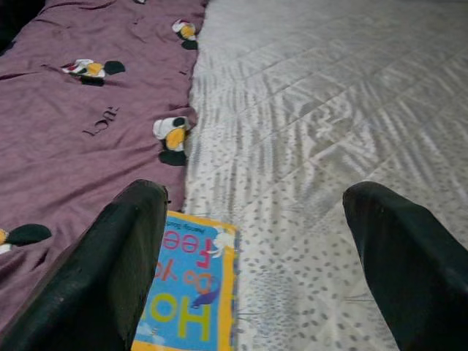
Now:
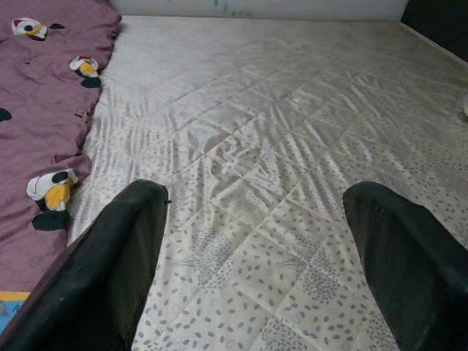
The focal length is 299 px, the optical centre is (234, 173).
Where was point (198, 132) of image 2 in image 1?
[292, 98]
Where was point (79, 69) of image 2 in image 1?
[180, 32]
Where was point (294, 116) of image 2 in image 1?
[385, 92]
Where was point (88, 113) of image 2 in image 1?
[190, 72]
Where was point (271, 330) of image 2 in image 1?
hidden
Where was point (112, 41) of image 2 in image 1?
[204, 8]
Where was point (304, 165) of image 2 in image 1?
[398, 138]
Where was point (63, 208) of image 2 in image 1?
[181, 148]
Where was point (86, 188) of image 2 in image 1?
[195, 136]
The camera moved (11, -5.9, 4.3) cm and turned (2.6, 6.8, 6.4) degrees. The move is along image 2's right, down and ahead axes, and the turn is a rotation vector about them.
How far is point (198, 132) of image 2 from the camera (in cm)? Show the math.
In image 1: (292, 98)
Lens distortion: small
With the camera's turn undone = (292, 98) rotated by (-2.6, -6.8, -6.4) degrees = (248, 109)
Disparity in x = 248 - 198 = 50 px
Pixels from centre = 248 - 234 = 14 px
Depth = (focal length × move right - pixels from centre × move ahead) / disparity = (299 × 11 - 14 × 4.3) / 50 = (3289 - 60.2) / 50 = 3228.8 / 50 = 64.6 cm
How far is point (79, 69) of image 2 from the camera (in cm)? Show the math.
In image 1: (180, 32)
Lens distortion: small
With the camera's turn undone = (180, 32) rotated by (-2.6, -6.8, -6.4) degrees = (129, 53)
Disparity in x = 129 - 79 = 50 px
Pixels from centre = 129 - 234 = -105 px
Depth = (focal length × move right - pixels from centre × move ahead) / disparity = (299 × 11 - (-105) × 4.3) / 50 = (3289 - (-451.5)) / 50 = 3740.5 / 50 = 74.8 cm
